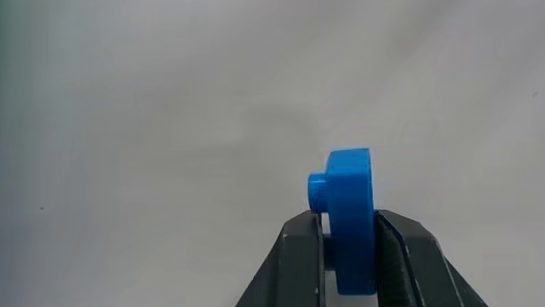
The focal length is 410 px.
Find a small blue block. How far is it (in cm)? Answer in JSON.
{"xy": [347, 213], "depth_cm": 8.7}
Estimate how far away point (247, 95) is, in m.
0.128
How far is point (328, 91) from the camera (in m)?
0.127
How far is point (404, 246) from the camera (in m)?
0.076
